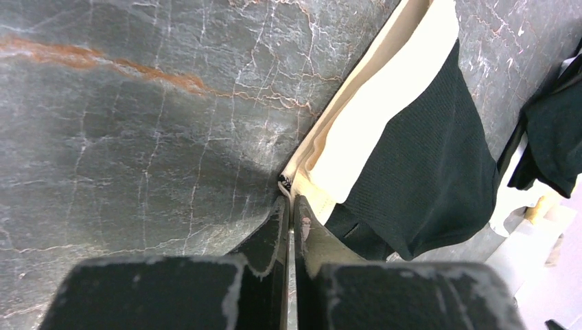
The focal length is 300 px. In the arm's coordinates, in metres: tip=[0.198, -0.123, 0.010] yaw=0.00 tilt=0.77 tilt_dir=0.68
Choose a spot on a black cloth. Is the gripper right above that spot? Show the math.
Black cloth: at (550, 161)
Going straight down, the gripper lands at: (286, 199)
Offset right in the picture ≈ 0.345 m
Offset up in the picture ≈ -0.060 m (measured parallel to the ground, though from here the point appears above the landing spot)
Picture right, in the arm's axes = (cos(yaw), sin(yaw)) = (cos(0.00), sin(0.00)) = (1.000, 0.000)
Picture up, in the arm's axes = (-sin(yaw), cos(yaw)) = (0.000, 1.000)
Move = offset right × picture right + offset up × picture up = 0.345 × (1.000, 0.000) + (-0.060) × (0.000, 1.000) = (0.345, -0.060) m
Target = tip + move = (0.198, -0.123) + (0.345, -0.060) = (0.543, -0.183) m
Distance to move = √(0.345² + (-0.060)²) = 0.350 m
Lined up (within 0.02 m)? 0.350 ≥ 0.02, so no
